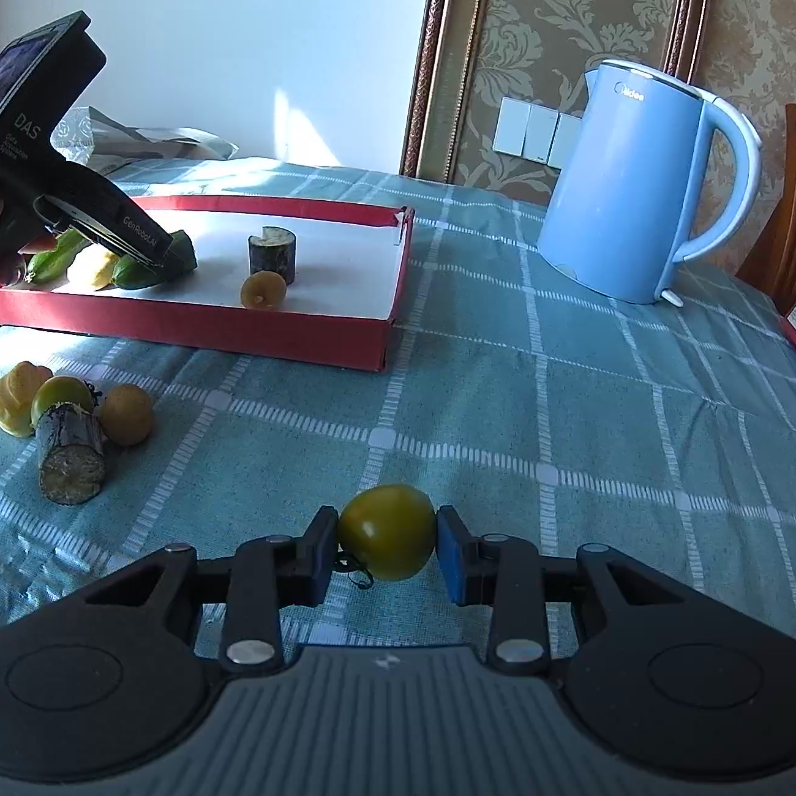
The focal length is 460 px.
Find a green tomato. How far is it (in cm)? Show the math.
Position in the image: (388, 523)
Endpoints: (357, 495), (426, 560)
Span in the image = √((426 - 357)² + (560 - 495)²) = 95 px
Physical span ≈ 2.9 cm
Depth = focal length · physical span / span in the image = 460 · 2.9 / 95 = 14.0 cm
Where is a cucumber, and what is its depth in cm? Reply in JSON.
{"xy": [45, 266], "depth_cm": 28.4}
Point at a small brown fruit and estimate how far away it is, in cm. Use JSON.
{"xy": [262, 291], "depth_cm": 28.4}
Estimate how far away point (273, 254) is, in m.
0.301
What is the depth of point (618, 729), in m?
0.038
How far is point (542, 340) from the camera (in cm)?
32.2
